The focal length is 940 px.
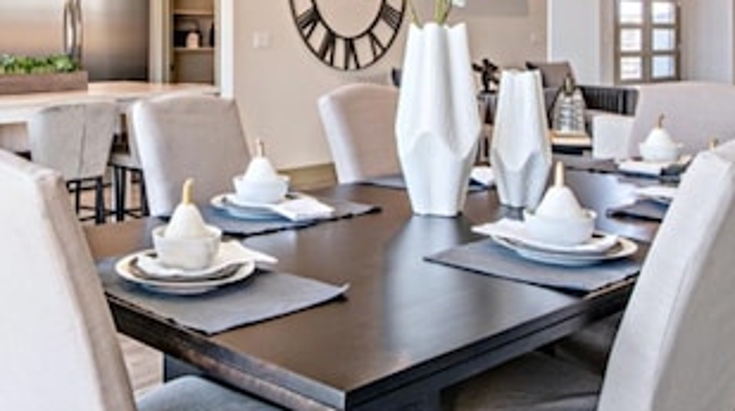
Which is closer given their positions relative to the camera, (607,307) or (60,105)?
(607,307)

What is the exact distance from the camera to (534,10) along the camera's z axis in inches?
388

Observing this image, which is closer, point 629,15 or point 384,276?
point 384,276

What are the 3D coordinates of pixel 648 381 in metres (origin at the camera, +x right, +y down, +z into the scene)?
(0.41, 0.26, 1.48)

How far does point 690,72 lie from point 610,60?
2287mm

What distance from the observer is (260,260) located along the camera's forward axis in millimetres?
1821

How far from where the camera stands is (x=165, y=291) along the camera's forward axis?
5.37 ft

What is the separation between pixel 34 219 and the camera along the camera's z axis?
3.93 feet

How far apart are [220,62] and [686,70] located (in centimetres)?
807

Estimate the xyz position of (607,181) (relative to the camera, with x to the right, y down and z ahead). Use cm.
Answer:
(71, -8, 289)

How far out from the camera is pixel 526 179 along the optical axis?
241 cm

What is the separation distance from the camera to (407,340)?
1.43m

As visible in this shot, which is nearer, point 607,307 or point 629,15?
point 607,307

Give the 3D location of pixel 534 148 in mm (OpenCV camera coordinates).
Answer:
(405, -143, 2364)

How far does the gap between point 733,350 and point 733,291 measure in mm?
167

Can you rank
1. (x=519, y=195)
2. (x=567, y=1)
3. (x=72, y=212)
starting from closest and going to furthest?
(x=72, y=212), (x=519, y=195), (x=567, y=1)

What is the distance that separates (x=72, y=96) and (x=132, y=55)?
9.77 feet

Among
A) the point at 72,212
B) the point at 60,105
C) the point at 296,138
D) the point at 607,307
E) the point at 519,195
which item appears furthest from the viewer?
the point at 296,138

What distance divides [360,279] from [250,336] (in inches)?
15.3

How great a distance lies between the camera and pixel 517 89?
92.6 inches

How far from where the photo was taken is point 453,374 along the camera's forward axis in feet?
4.65

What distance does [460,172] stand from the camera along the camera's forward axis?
7.62 ft

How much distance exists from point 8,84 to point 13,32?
2408 millimetres
